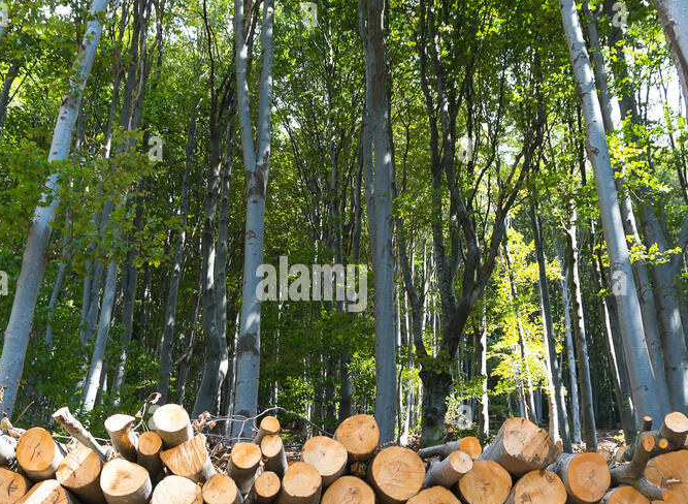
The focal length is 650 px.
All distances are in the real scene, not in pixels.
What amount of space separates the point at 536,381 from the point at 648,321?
14772mm

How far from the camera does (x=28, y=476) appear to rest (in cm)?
305

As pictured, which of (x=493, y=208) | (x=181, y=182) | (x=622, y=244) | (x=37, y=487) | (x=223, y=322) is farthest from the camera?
(x=493, y=208)

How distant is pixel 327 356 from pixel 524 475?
41.9ft

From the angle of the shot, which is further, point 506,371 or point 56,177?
point 506,371

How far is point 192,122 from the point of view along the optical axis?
15.3m

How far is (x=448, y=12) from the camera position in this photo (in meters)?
12.1

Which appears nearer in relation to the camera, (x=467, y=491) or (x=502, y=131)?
(x=467, y=491)

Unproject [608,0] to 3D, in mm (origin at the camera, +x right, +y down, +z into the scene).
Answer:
(3951, -3711, 10587)

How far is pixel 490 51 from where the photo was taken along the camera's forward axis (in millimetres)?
11814

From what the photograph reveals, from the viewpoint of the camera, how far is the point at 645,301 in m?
9.18

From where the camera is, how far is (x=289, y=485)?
2.97m

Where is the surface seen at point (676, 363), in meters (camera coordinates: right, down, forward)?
(4.22, 1.45, 8.41)

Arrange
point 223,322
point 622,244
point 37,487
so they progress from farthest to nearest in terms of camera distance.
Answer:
1. point 223,322
2. point 622,244
3. point 37,487

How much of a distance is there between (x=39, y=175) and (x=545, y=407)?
98.0ft

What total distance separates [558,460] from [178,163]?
54.5 feet

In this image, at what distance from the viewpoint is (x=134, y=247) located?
828cm

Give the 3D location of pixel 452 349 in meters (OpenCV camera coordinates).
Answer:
(1.62, 1.50, 9.82)

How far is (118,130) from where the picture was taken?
36.6 feet

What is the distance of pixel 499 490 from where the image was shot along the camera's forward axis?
307 cm

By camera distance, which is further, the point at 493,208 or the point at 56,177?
the point at 493,208

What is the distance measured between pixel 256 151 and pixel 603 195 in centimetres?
429

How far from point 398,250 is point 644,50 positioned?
41.7 ft
